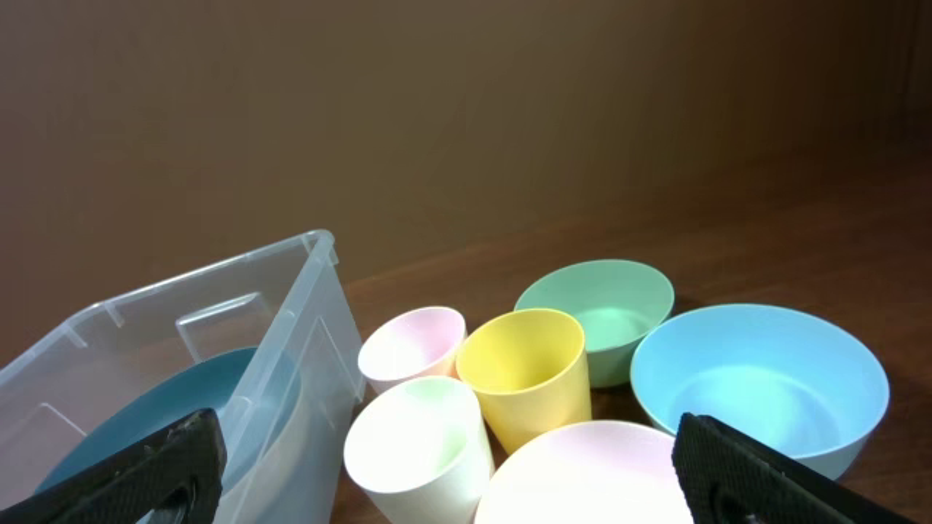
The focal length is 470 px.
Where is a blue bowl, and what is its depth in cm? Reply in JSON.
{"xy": [752, 364], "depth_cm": 30.8}
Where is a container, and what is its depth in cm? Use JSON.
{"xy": [264, 300], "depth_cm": 42.9}
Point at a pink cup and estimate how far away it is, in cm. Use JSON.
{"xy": [409, 350], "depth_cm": 35.5}
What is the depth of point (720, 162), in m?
0.591
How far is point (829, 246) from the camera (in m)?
0.402
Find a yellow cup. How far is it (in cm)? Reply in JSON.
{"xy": [522, 366], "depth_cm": 31.8}
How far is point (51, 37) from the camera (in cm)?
50.7
